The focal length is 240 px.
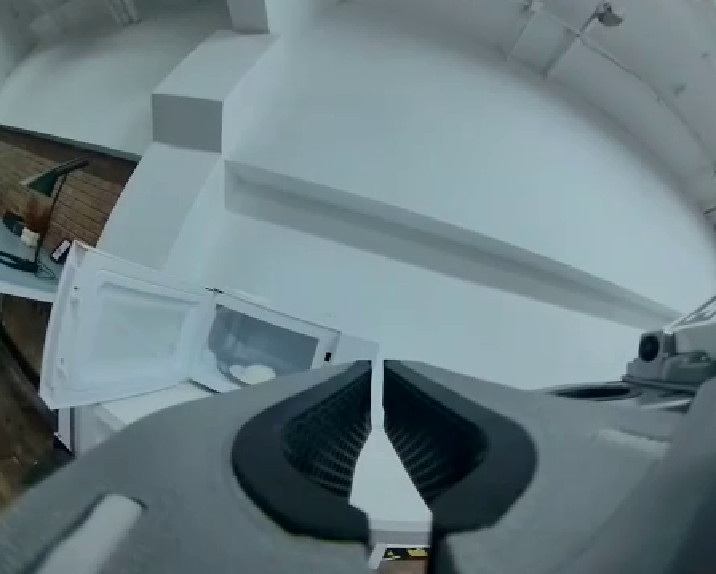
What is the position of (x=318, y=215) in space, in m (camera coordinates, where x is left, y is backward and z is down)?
(0.170, -0.987, -0.301)

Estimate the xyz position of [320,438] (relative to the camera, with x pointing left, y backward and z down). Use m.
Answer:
(0.013, -0.076, 0.051)

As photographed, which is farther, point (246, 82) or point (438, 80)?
point (438, 80)

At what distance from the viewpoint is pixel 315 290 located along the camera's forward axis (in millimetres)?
948

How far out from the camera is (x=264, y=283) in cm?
93.8

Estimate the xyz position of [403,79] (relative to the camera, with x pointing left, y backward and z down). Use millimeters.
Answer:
(-221, -957, -1076)

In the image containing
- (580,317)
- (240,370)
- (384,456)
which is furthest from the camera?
(580,317)

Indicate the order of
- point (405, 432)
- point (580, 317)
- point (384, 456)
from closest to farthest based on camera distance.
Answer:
point (405, 432)
point (384, 456)
point (580, 317)

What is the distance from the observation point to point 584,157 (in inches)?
39.57

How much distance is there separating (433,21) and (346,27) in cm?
72.9

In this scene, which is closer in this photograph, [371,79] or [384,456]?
[384,456]

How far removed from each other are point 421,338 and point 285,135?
1.001 meters

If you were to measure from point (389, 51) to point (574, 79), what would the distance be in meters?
1.571

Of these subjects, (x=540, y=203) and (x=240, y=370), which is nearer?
(x=240, y=370)

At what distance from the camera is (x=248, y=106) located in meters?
0.803

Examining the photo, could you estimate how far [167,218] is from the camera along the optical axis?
0.750 metres

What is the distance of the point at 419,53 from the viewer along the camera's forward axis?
1.004 m

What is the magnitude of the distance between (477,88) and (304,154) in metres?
1.096

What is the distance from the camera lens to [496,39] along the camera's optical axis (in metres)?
1.021

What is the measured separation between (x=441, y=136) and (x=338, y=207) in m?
0.582

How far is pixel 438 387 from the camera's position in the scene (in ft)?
0.264

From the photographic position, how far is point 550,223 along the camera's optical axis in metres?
0.903

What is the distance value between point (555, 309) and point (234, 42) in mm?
2047
